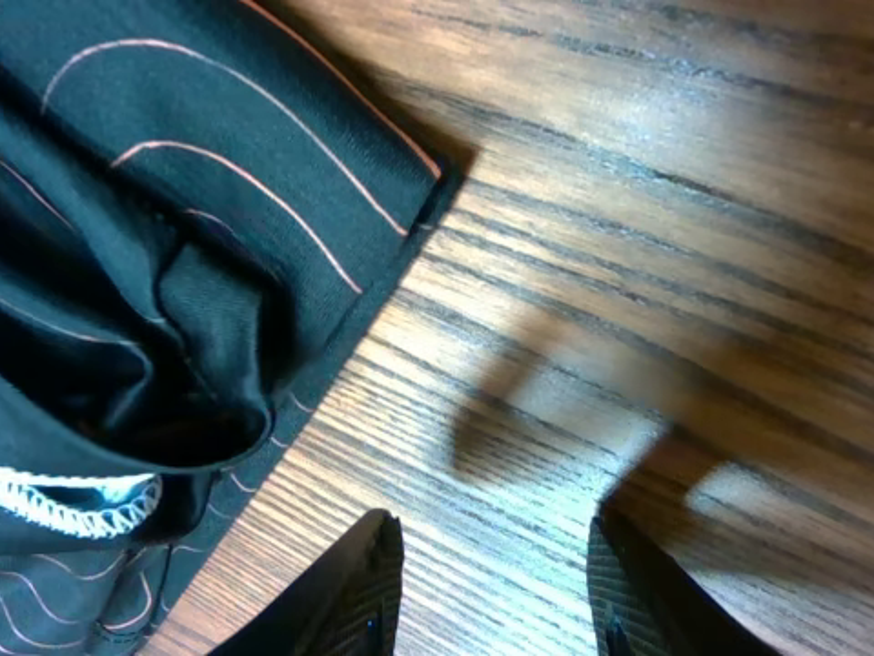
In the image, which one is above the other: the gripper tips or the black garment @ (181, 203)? The black garment @ (181, 203) appears above the gripper tips in the image.
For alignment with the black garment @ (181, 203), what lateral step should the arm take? My estimate is 0.048 m left.
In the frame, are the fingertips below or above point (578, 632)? The fingertips appear above point (578, 632) in the frame.
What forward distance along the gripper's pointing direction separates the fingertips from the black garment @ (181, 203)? 0.018 m ahead.
